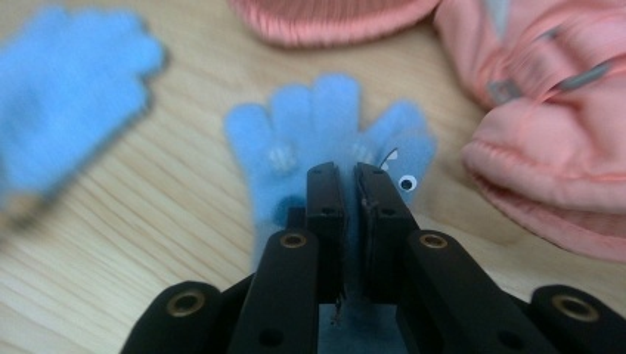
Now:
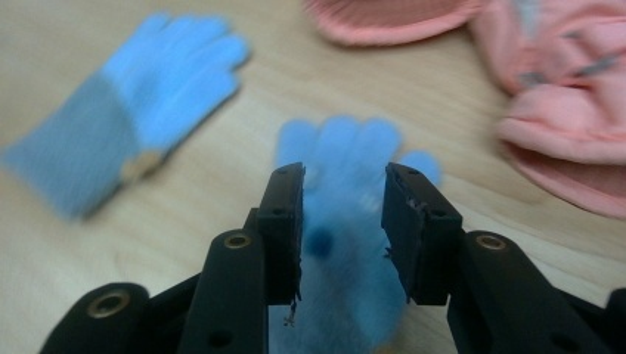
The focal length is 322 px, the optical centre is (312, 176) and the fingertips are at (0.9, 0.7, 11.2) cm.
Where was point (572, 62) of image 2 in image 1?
[552, 71]
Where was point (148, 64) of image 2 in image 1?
[34, 70]
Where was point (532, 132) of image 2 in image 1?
[502, 163]
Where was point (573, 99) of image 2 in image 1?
[554, 121]
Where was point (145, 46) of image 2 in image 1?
[34, 47]
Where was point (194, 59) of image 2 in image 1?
[97, 64]
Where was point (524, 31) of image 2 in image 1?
[494, 26]
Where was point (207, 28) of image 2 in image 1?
[117, 25]
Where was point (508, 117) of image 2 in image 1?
[475, 140]
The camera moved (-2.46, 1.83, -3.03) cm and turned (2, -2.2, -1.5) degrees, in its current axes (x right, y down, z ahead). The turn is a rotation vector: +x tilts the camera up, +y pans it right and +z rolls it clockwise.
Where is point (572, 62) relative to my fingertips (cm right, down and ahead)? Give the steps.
Match in image 1: (552, 71)
Lens distortion: small
Corrected for the turn = (552, 71) rotated by (-2, 2.2, 1.5) degrees = (572, 87)
Disparity in y = 87 - 62 = 25 px
Pixels from centre = 87 - 176 = -89 px
Depth = (focal length × move down - pixels from centre × move ahead) / disparity = (322 × 1.83 - (-89) × (-3.03)) / 25 = (589.26 - 269.67) / 25 = 319.59 / 25 = 12.8 cm
Right of the camera = (x - centre x) × depth / focal length = (572 - 312) × 12.8 / 322 = 10.3 cm
Down from the camera = (y - centre y) × depth / focal length = (62 - 176) × 12.8 / 322 = -4.5 cm
Offset = (right, down, depth) - fingertips = (10.3, -4.5, 12.8) - (0.9, 0.7, 11.2) = (9.4, -5.2, 1.6) cm
Would closing now pinch that exact spot? no
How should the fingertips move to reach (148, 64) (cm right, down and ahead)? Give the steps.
Match in image 1: (34, 70)
Lens distortion: small
Corrected for the turn = (34, 70) rotated by (-2, 2.2, 1.5) degrees = (60, 79)
Disparity in x = 60 - 148 = -88 px
Pixels from centre = 60 - 312 = -252 px
Depth = (focal length × move right - pixels from centre × move ahead) / disparity = (322 × (-2.46) - (-252) × (-3.03)) / (-88) = (-792.12 - 763.56) / (-88) = -1555.68 / (-88) = 17.7 cm
Right of the camera = (x - centre x) × depth / focal length = (148 - 312) × 17.7 / 322 = -9.0 cm
Down from the camera = (y - centre y) × depth / focal length = (64 - 176) × 17.7 / 322 = -6.2 cm
Offset = (right, down, depth) - fingertips = (-9.0, -6.2, 17.7) - (0.9, 0.7, 11.2) = (-9.9, -6.9, 6.5) cm
Would closing now pinch that exact spot? no
